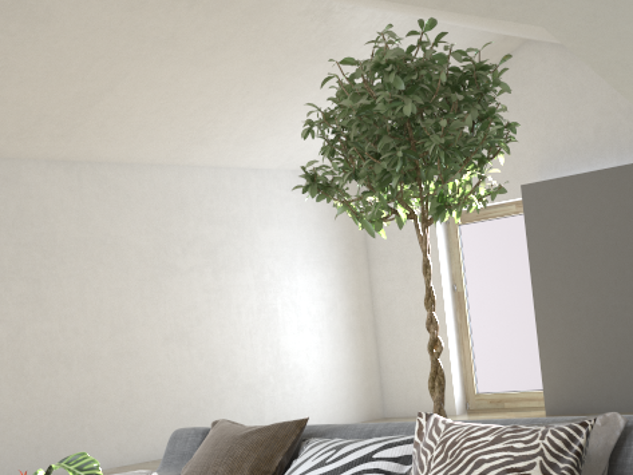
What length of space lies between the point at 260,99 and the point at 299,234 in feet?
6.99

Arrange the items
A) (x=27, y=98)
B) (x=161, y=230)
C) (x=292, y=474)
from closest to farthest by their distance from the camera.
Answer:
1. (x=292, y=474)
2. (x=27, y=98)
3. (x=161, y=230)

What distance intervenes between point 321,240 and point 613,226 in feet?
10.6

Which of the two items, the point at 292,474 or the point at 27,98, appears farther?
the point at 27,98

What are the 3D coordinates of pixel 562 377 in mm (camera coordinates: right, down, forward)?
(2342, 1345, 11395)

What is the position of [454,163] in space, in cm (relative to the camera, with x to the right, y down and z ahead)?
(45, -24, 395)

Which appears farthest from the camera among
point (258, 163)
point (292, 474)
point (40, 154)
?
point (258, 163)

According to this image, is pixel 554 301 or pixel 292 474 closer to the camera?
pixel 292 474

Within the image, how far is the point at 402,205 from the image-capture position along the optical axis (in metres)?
4.24

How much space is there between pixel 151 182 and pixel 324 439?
305 inches

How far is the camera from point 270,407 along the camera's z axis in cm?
1198

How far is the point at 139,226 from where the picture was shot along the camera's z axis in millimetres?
11049

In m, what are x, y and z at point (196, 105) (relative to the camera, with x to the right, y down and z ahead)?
(-1.07, -1.17, 10.55)

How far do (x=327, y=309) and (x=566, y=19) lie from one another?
19.3 ft

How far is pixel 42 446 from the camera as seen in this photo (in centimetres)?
993

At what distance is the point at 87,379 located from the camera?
34.0 ft

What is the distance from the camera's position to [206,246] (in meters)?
11.6

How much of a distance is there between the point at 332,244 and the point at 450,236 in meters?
1.27

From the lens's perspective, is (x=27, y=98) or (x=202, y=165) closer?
(x=27, y=98)

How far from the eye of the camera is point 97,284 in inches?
417

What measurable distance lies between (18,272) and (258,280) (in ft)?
9.43

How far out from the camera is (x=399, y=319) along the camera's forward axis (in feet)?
43.1

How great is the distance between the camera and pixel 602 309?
1111 centimetres
